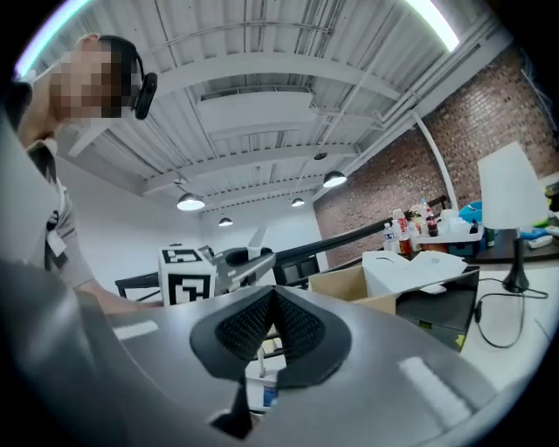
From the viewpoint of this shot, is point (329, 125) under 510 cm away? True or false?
true
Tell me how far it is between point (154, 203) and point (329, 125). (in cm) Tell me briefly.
The vector from point (154, 203) to point (329, 125) has a length of 460.1 cm.
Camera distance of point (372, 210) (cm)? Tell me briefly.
The camera sees point (372, 210) at a depth of 324.0 cm.
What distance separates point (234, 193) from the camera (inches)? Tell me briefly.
From the lens, point (234, 193) is about 177.8 in away.
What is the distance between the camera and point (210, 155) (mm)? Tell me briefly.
Relative to the camera, point (210, 155) sits at a depth of 2511 mm.
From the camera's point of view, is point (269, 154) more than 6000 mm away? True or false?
false
